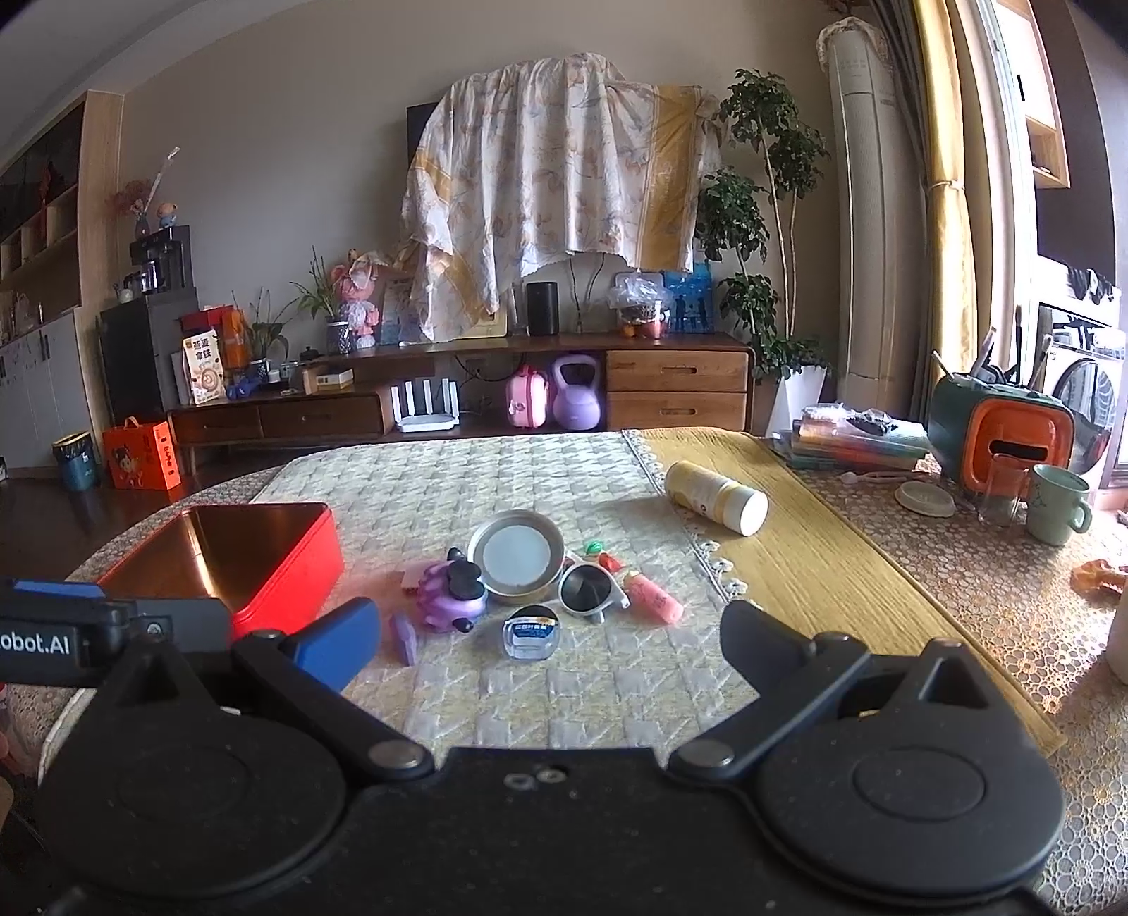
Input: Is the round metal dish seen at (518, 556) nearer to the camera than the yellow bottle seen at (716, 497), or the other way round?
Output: the round metal dish
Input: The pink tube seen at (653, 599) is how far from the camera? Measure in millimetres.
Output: 378 mm
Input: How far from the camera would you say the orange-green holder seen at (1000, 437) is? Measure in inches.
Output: 18.2 in
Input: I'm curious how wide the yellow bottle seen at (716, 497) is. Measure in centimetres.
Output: 4.5 cm
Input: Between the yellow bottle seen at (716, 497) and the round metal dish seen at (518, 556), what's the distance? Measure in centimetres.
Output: 20.8 cm
